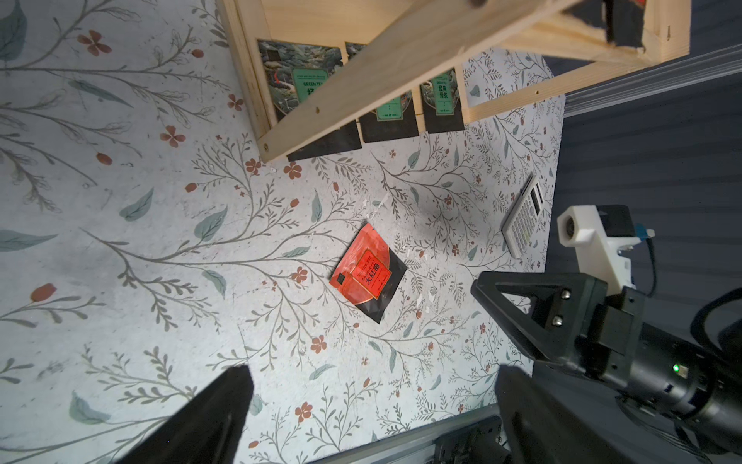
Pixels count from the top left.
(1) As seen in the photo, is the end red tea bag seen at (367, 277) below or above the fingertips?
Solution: Above.
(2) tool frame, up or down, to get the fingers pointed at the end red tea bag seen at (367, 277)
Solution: Down.
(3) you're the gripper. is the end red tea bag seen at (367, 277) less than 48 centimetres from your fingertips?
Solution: Yes.
